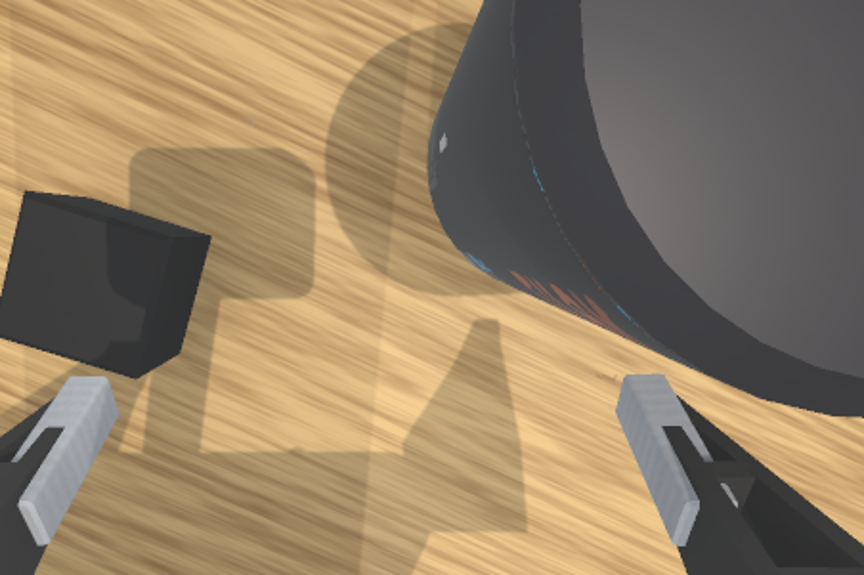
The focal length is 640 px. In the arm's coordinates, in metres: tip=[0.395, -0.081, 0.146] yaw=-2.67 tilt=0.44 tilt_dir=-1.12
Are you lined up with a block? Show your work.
Block: pixel (100, 283)
Spot straight below the gripper: (373, 330)
Error right in the picture ≈ -0.059 m
Error up in the picture ≈ 0.017 m
Picture right, in the arm's axes = (cos(yaw), sin(yaw)) = (cos(-2.67), sin(-2.67)) = (-0.891, -0.454)
Picture up, in the arm's axes = (-sin(yaw), cos(yaw)) = (0.454, -0.891)
Move = error right × picture right + error up × picture up = -0.059 × (-0.891, -0.454) + 0.017 × (0.454, -0.891) = (0.060, 0.012) m
New position = tip + move = (0.395, -0.081) + (0.060, 0.012) = (0.455, -0.069) m
Distance to move = √(0.060² + 0.012²) = 0.061 m
Lined up (within 0.02 m)? 0.061 ≥ 0.02, so no
